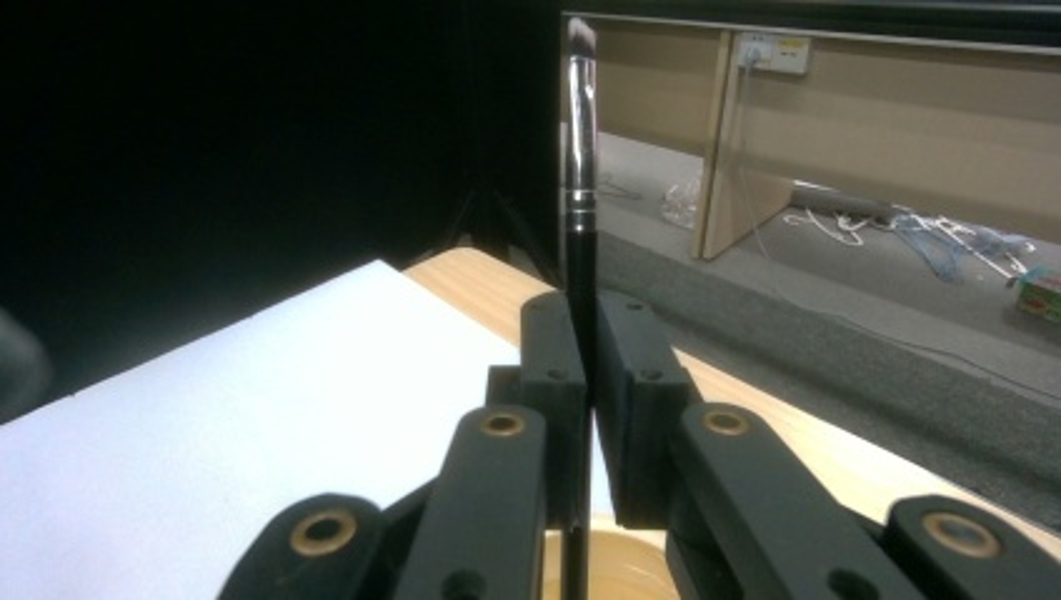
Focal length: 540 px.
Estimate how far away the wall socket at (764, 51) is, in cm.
135.4
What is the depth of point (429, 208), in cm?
127.3
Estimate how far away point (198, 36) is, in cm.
76.0
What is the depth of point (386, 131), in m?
1.095
